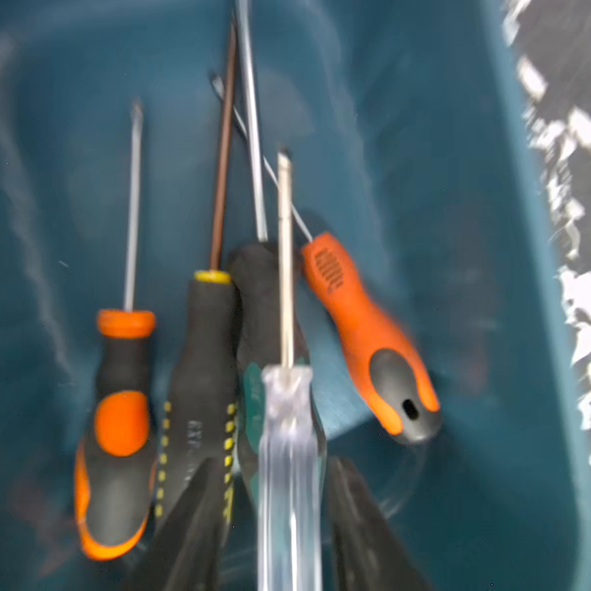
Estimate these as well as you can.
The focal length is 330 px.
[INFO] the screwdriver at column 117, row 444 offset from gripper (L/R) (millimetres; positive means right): -55
